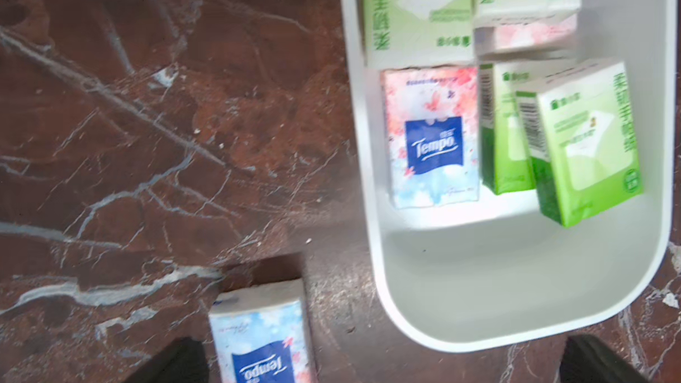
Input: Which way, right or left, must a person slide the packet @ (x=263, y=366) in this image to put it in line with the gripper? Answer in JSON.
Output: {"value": "right"}
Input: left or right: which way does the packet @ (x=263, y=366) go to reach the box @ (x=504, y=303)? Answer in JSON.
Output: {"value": "right"}
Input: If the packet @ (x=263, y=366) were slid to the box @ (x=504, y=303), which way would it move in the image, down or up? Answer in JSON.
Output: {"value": "up"}
